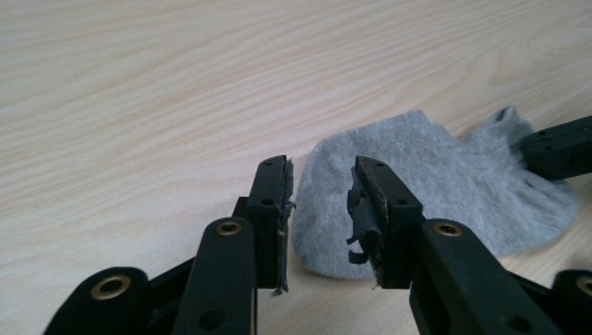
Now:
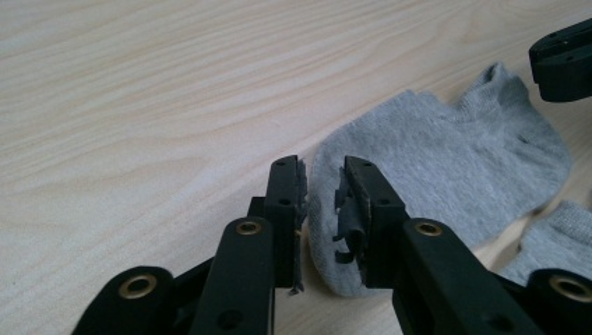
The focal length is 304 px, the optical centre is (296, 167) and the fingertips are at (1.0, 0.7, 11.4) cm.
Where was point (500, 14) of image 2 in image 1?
[528, 53]
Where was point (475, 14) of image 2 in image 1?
[503, 53]
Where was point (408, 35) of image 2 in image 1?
[438, 76]
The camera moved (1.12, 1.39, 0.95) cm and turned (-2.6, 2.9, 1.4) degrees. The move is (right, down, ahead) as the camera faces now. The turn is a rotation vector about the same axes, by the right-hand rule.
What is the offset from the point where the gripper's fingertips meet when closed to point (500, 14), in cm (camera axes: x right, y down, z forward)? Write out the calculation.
Match in image 1: (528, 53)
Lens distortion: small
Corrected for the turn = (528, 53) rotated by (2.6, -2.9, -1.4) degrees = (506, 36)
Disparity in y = 36 - 14 = 22 px
Pixels from centre = 36 - 167 = -131 px
Depth = (focal length * move down - pixels from centre * move ahead) / disparity = (304 * 1.39 - (-131) * 0.95) / 22 = (422.56 - (-124.45)) / 22 = 547.01 / 22 = 24.9 cm
Right of the camera ~ 16.9 cm
Down from the camera ~ -12.7 cm
Offset = (right, down, depth) - fingertips = (16.9, -12.7, 24.9) - (1.0, 0.7, 11.4) = (15.9, -13.4, 13.5) cm
If I closed now, would that point be between the fingertips? no
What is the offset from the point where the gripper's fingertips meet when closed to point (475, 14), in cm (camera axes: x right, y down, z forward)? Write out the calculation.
Match in image 1: (503, 53)
Lens distortion: small
Corrected for the turn = (503, 53) rotated by (2.6, -2.9, -1.4) degrees = (482, 36)
Disparity in y = 36 - 14 = 22 px
Pixels from centre = 36 - 167 = -131 px
Depth = (focal length * move down - pixels from centre * move ahead) / disparity = (304 * 1.39 - (-131) * 0.95) / 22 = (422.56 - (-124.45)) / 22 = 547.01 / 22 = 24.9 cm
Right of the camera ~ 14.8 cm
Down from the camera ~ -12.7 cm
Offset = (right, down, depth) - fingertips = (14.8, -12.7, 24.9) - (1.0, 0.7, 11.4) = (13.8, -13.4, 13.5) cm
If I closed now, would that point be between the fingertips? no
